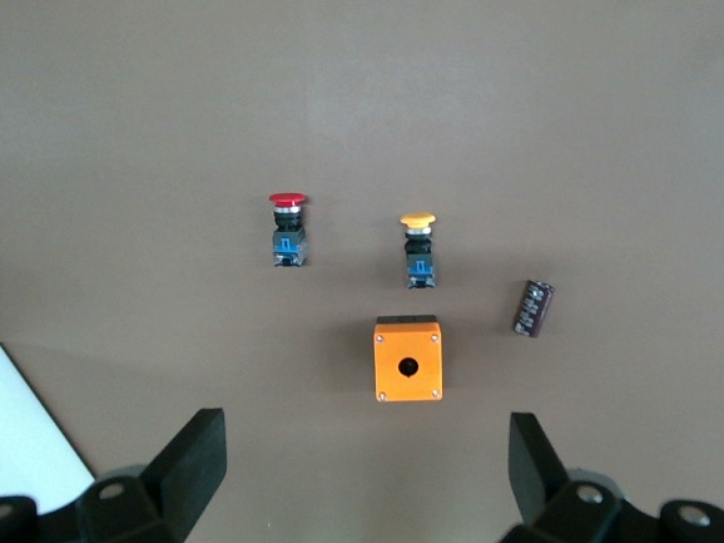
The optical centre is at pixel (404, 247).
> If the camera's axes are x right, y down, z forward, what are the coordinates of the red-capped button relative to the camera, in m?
(-0.127, -0.050, 0.517)
